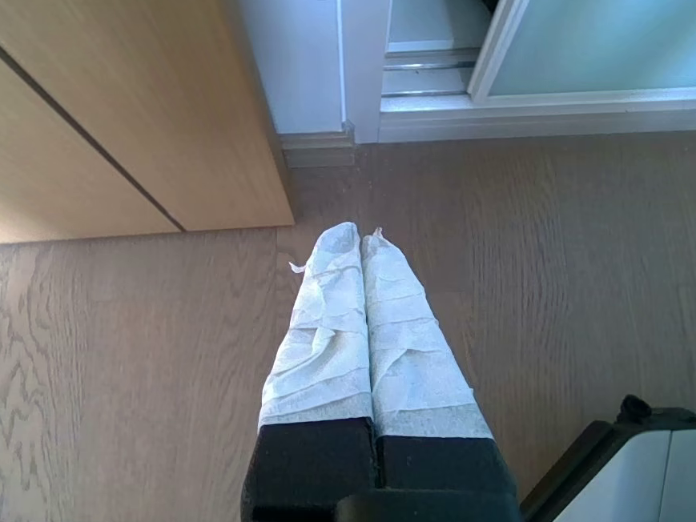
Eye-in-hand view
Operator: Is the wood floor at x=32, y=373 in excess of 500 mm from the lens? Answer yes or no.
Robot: yes
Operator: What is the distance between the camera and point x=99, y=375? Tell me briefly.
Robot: About 694 mm from the camera.
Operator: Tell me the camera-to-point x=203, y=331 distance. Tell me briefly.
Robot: The camera is 716 mm from point x=203, y=331.
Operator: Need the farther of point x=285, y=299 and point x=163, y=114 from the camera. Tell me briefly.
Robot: Point x=285, y=299 is the more distant one.
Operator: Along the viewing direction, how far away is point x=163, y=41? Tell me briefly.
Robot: Its depth is about 344 mm.
